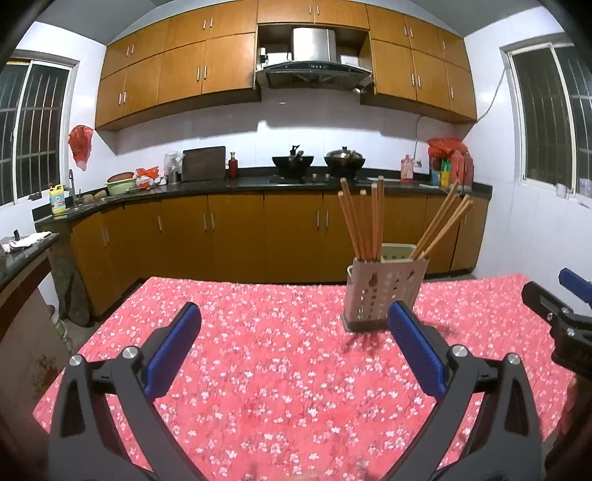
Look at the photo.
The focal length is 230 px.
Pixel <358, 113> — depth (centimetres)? Close to 176.5 centimetres.
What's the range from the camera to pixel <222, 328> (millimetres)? 382 millimetres from the camera.
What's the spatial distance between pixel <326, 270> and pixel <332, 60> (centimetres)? Close to 164.8 centimetres.
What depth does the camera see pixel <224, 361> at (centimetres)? I'd say 30.7 centimetres.
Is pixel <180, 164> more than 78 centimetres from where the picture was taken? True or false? True.
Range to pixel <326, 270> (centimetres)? Looks like 163.2 centimetres.
